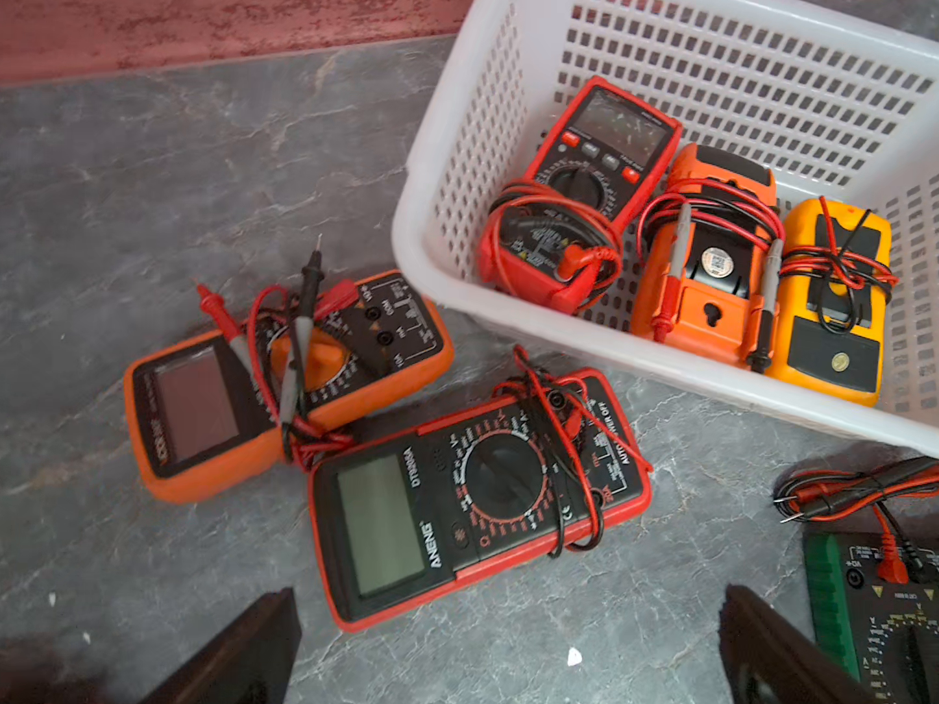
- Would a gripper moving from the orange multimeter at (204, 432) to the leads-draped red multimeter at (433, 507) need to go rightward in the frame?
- yes
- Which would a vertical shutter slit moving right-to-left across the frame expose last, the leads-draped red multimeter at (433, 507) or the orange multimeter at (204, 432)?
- the orange multimeter
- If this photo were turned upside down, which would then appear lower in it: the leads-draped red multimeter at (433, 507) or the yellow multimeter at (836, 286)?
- the yellow multimeter
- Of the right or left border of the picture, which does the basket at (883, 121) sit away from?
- left
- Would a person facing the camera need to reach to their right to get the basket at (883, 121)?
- no
